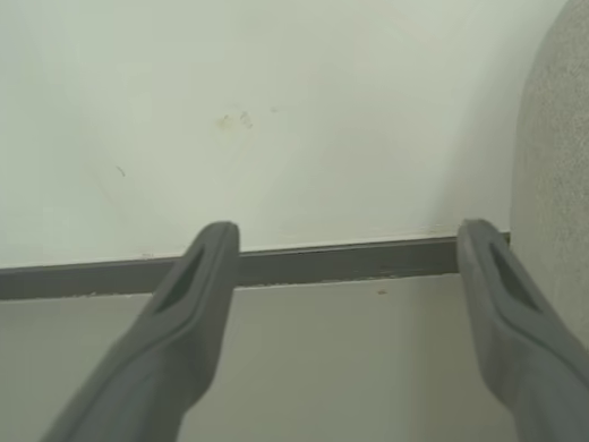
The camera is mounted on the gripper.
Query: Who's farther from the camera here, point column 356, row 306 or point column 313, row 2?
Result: point column 356, row 306
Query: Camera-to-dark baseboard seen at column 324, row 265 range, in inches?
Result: 22.1 inches
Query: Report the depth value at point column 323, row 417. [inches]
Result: 18.5 inches
